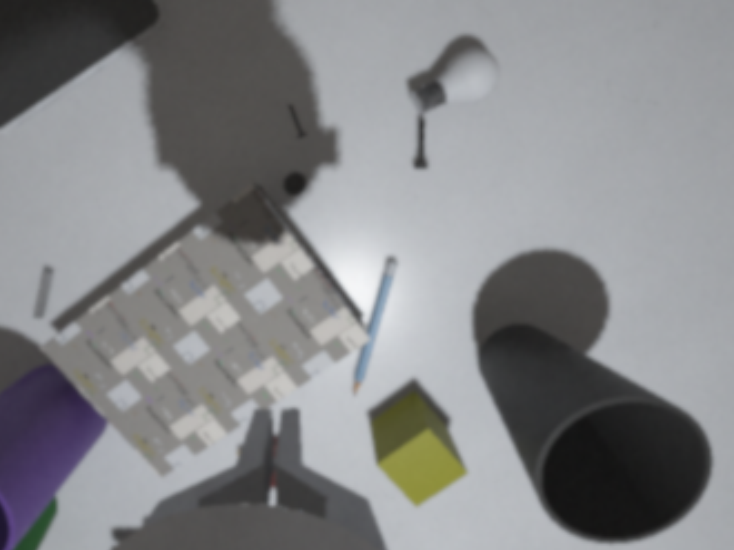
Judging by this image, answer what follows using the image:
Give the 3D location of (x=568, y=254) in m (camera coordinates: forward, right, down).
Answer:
(0.318, 0.141, -0.017)

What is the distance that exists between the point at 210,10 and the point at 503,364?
304mm

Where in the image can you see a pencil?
(374, 323)

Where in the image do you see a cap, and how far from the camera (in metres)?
[294,183], 0.267 metres

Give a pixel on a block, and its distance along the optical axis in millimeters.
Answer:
(417,450), 299 millimeters

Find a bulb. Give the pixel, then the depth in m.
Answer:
(459,81), 0.246 m

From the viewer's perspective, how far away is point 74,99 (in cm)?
24.5

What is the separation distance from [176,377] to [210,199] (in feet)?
0.433

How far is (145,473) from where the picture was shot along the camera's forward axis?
33.6cm

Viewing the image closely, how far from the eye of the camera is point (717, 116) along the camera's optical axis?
0.300m

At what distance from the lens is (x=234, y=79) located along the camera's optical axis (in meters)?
0.254

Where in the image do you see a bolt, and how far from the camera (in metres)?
[421, 148], 0.276 metres

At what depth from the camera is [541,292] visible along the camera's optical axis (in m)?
0.324

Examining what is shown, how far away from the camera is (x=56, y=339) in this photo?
0.268 meters

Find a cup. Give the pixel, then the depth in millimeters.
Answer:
(606,450), 284 millimeters

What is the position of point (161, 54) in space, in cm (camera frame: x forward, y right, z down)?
(24.4, -14.0, -14.9)

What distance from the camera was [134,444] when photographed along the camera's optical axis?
29.9 cm

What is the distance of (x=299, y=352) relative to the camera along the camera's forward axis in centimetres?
29.1
